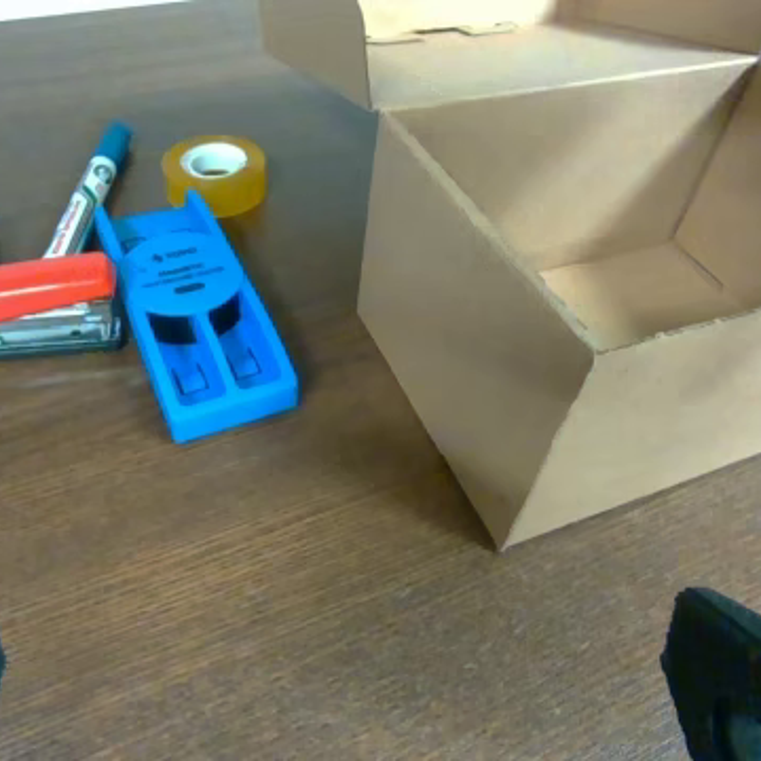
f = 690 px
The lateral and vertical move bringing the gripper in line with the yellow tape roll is 68mm to the left and 14mm up.
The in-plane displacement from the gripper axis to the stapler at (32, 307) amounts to 123mm to the left and 21mm down.
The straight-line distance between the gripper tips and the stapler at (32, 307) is 226mm.
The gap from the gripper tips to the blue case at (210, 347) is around 195mm.
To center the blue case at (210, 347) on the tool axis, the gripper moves 53mm to the left and 37mm down.
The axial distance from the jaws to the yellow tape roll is 316mm.
